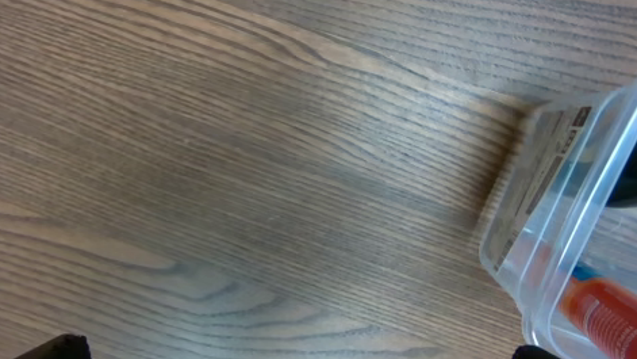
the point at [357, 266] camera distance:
28.1 centimetres
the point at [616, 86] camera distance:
26.8 centimetres
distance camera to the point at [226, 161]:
27.1 centimetres
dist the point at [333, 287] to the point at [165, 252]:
11.1 centimetres
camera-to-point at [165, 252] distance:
27.8 centimetres
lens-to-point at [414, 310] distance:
28.5 centimetres
